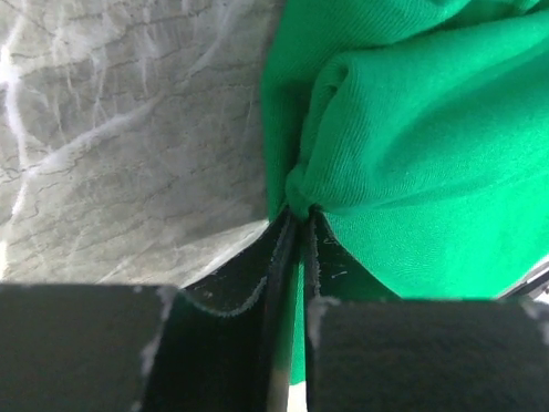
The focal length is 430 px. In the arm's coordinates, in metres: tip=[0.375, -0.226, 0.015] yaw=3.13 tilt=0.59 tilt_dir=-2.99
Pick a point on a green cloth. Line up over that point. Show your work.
Green cloth: pixel (474, 45)
Where the gripper would land: (293, 203)
Gap right in the picture ≈ 0.046 m
Gap up in the picture ≈ 0.058 m
Picture right, in the arm's axes = (cos(yaw), sin(yaw)) = (cos(3.13), sin(3.13)) = (-1.000, 0.012)
Picture up, in the arm's axes = (-sin(yaw), cos(yaw)) = (-0.012, -1.000)
Move = gap right * picture right + gap up * picture up = 0.046 * (-1.000, 0.012) + 0.058 * (-0.012, -1.000) = (-0.047, -0.057) m
Target = tip + move = (0.375, -0.226) + (-0.047, -0.057) = (0.328, -0.283) m
Distance to move = sqrt((-0.047)^2 + (-0.057)^2) = 0.074 m
Lined up to begin with (within 0.02 m)? 0.074 >= 0.02, so no
